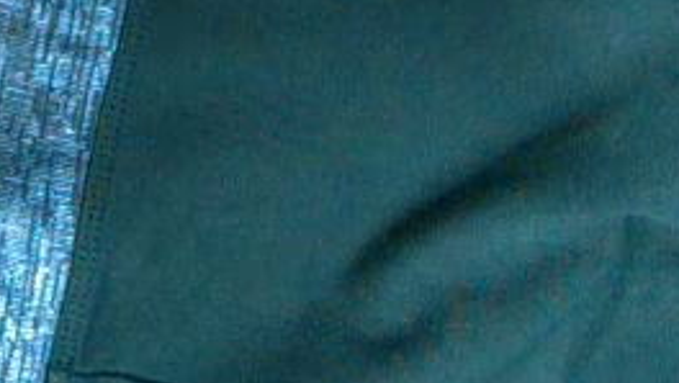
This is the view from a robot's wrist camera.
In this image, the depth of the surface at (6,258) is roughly 18.3 centimetres.
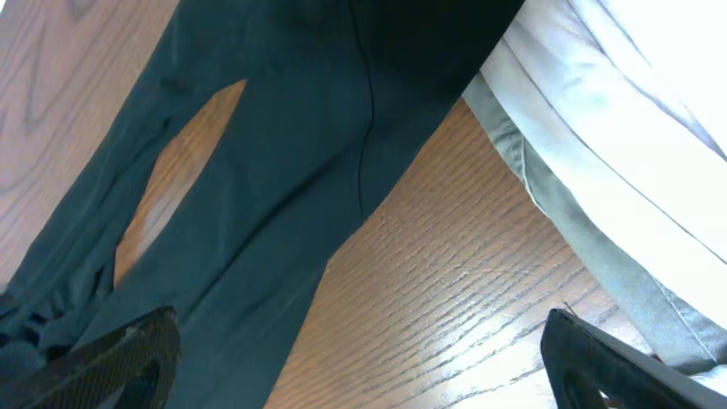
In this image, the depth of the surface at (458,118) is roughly 19.4 centimetres.
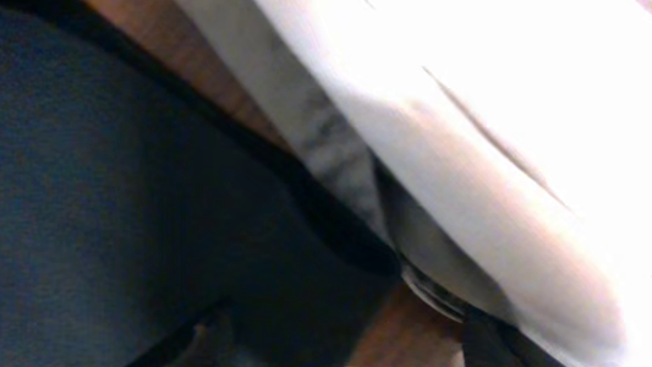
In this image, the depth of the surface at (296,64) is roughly 7.9 centimetres.
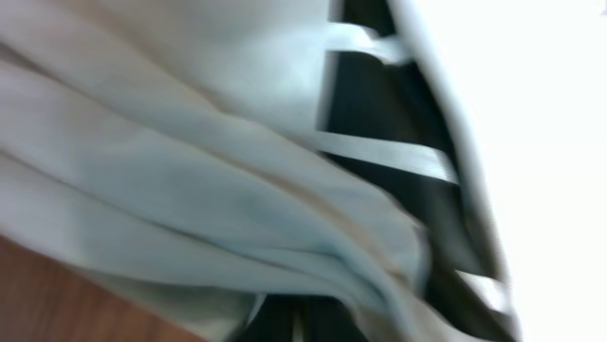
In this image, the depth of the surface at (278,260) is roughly 8.7 centimetres.
